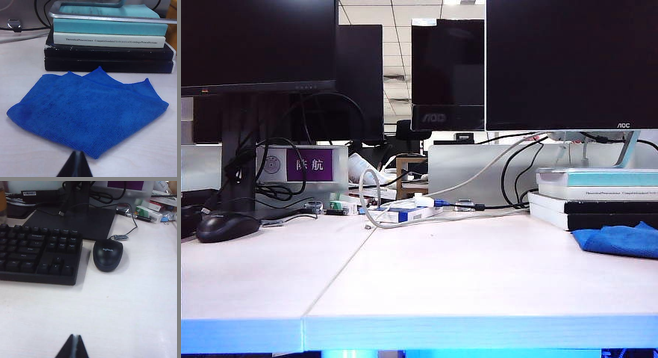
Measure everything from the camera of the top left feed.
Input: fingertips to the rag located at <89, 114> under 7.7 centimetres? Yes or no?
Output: No.
